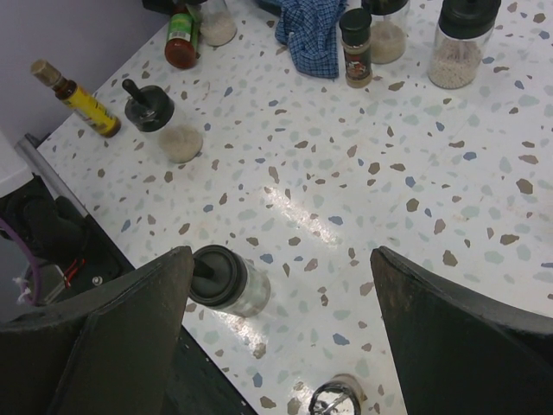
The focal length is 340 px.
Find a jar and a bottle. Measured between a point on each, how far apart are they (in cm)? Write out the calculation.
Jar: at (467, 21), depth ≈ 37.9 cm
Bottle: at (104, 123), depth ≈ 57.3 cm
Difference across the image ≈ 51.6 cm
Depth difference = 57.3 - 37.9 = 19.4 cm
Total distance = √(difference across the image² + depth difference²) = √(51.6² + 19.4²) = 55.1 cm
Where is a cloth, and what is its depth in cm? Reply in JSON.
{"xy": [306, 28], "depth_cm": 51.9}
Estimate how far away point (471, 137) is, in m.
0.439
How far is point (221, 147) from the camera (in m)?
0.533
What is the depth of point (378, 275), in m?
0.142
